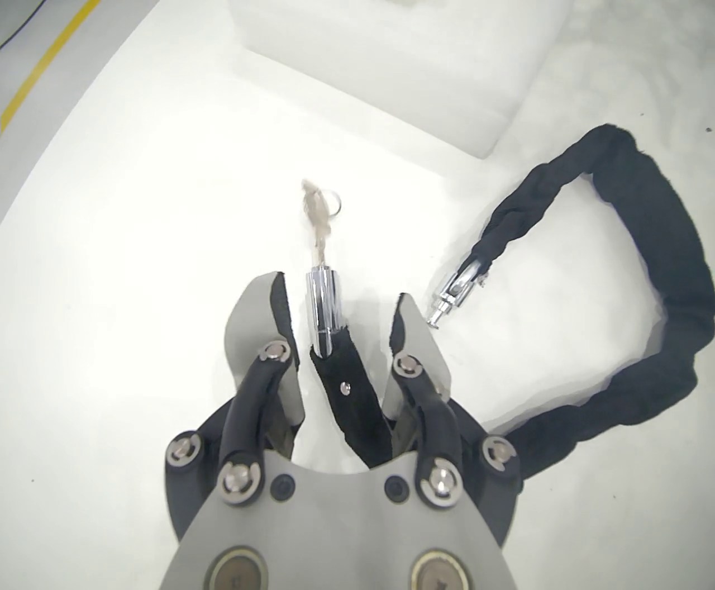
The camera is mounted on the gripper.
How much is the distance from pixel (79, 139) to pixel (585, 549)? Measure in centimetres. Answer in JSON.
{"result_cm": 44.3}
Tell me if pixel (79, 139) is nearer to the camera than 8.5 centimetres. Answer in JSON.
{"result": false}
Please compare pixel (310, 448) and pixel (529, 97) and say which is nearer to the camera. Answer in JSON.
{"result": "pixel (310, 448)"}
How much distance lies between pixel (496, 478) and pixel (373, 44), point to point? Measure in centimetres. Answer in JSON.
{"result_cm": 20.7}
